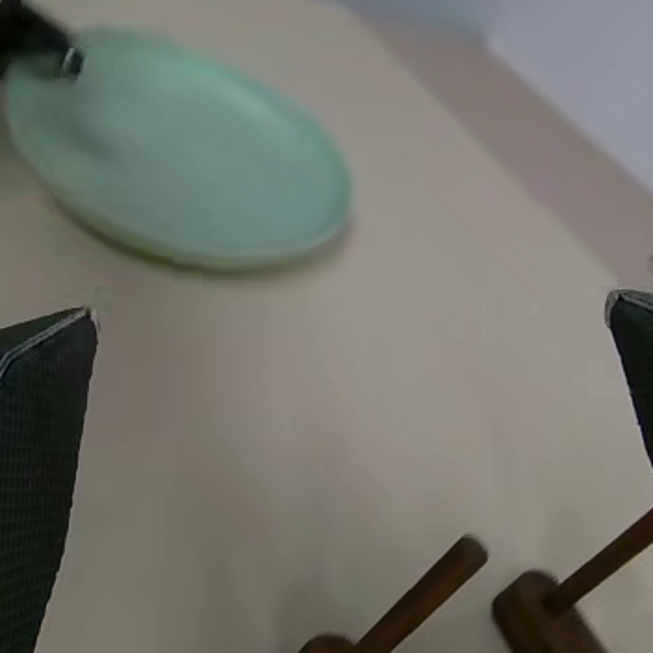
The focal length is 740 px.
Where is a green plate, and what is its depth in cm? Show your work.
Location: (169, 151)
Opposite edges: (10, 78), (337, 232)
Size in the image = √((337 - 10)² + (232 - 78)²) = 361 px
Actual size ≈ 19.4 cm
Depth = focal length × actual size / size in the image = 740 × 19.4 / 361 = 39.8 cm
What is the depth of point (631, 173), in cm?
71.9
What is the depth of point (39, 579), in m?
0.079
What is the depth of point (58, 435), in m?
0.085
